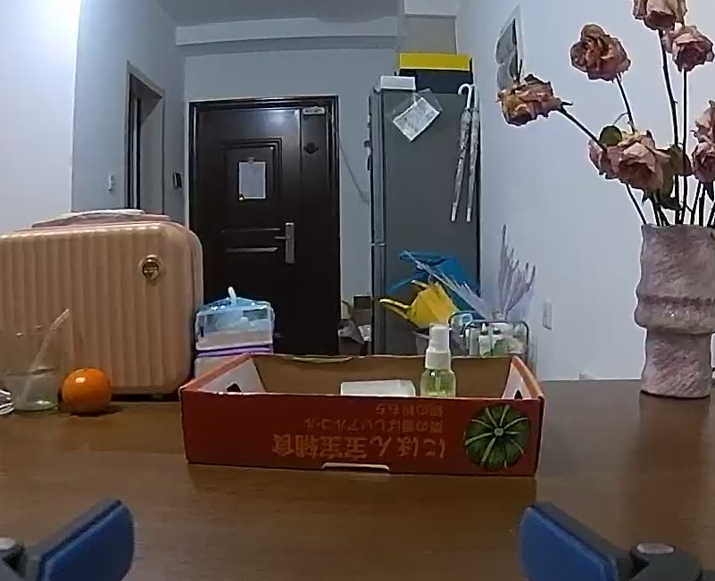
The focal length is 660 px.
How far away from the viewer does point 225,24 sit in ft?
15.79

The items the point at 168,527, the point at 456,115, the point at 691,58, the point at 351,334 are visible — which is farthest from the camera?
the point at 351,334

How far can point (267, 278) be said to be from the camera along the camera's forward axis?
5.14 m

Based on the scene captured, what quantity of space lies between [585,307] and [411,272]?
1.59m

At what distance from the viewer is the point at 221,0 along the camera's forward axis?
14.296 feet

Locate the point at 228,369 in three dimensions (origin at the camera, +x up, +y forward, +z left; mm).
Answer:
(-86, 723, 142)

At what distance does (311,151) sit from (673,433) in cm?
465.6

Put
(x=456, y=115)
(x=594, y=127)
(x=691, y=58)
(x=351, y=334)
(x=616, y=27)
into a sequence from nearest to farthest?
1. (x=691, y=58)
2. (x=616, y=27)
3. (x=594, y=127)
4. (x=456, y=115)
5. (x=351, y=334)

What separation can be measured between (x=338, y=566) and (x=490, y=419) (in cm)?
21.6

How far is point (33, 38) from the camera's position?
288.3cm

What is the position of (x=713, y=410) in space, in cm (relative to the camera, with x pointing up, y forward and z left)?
(-14.7, 76.8, -46.6)

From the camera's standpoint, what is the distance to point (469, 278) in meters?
3.43

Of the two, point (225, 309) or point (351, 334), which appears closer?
point (225, 309)

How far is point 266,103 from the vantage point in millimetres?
5082

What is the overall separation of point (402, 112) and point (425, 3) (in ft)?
3.57

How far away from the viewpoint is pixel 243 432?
587mm

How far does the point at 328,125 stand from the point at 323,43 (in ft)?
2.22

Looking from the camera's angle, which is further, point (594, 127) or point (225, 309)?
point (594, 127)

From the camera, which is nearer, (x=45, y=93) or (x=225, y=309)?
(x=225, y=309)

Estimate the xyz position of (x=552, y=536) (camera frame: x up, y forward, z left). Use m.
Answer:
(-0.045, 0.115, -0.037)

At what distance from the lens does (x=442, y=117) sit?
3.41 m

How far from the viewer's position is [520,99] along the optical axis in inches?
30.25

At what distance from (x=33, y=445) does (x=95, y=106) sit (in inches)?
117.55
